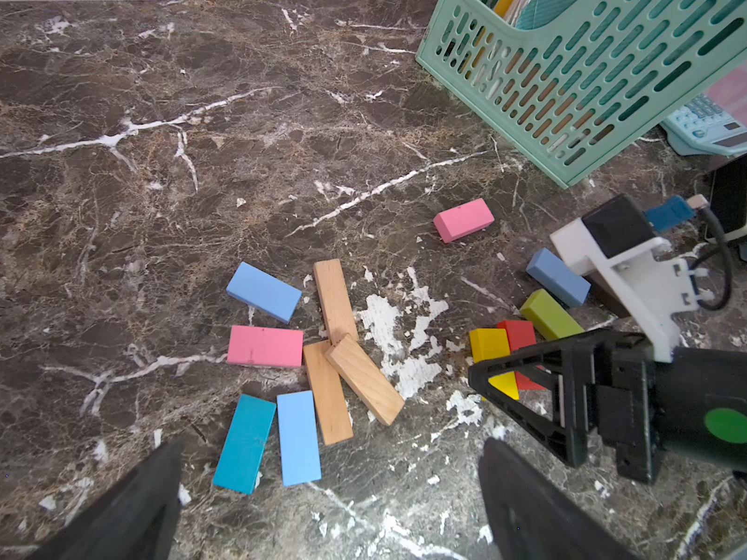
What's the horizontal offset of the light blue brick at (253, 286) from the tool tip in this view in centimetres?

6.9 centimeters left

Operator check: the pink brick at (461, 220) left or right of TCP?

Right

teleop check: sideways distance from claw to the green brick at (552, 321) in centimetres?

21.9 centimeters right

